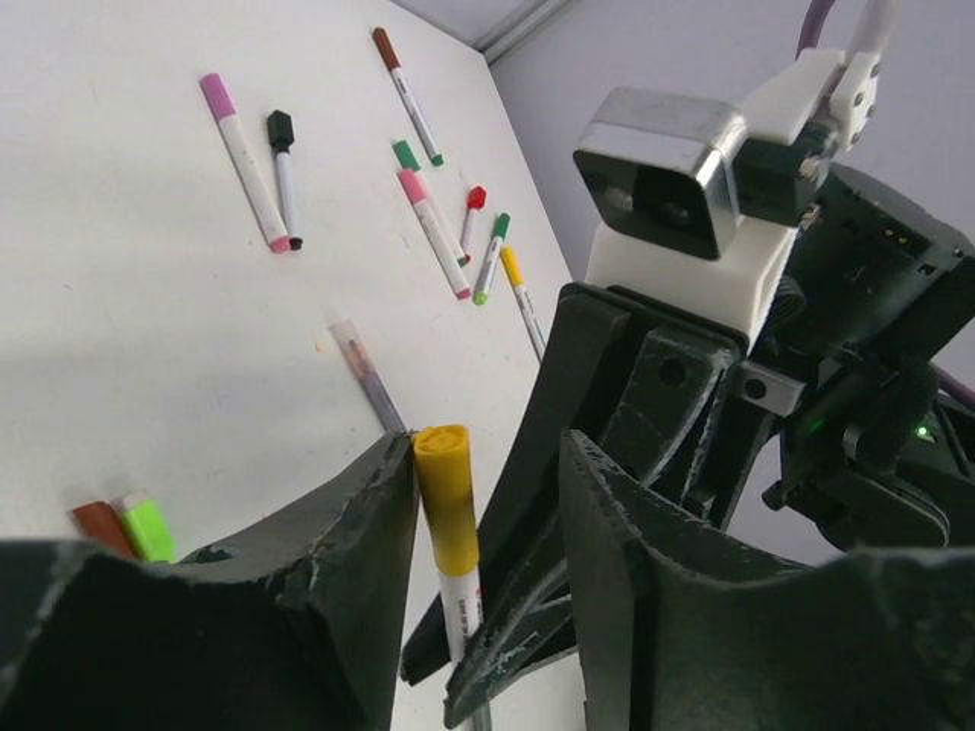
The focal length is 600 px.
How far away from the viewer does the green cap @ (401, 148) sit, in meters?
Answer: around 0.525m
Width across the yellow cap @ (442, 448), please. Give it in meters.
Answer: around 0.011m
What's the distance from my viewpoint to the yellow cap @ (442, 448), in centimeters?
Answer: around 12.9cm
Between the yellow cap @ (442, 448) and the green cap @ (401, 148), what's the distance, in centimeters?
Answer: around 45.4cm
